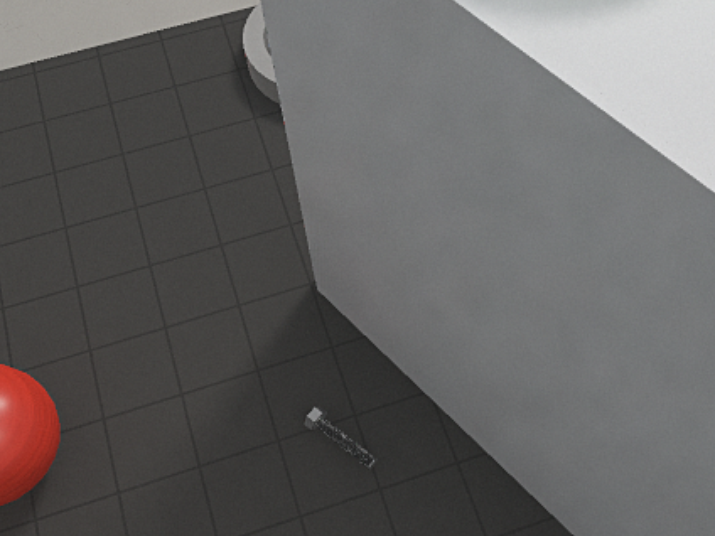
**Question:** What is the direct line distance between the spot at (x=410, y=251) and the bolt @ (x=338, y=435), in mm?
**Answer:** about 158 mm

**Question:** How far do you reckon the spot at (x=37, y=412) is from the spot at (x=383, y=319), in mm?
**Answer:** about 197 mm

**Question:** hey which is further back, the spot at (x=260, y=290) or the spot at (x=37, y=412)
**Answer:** the spot at (x=260, y=290)

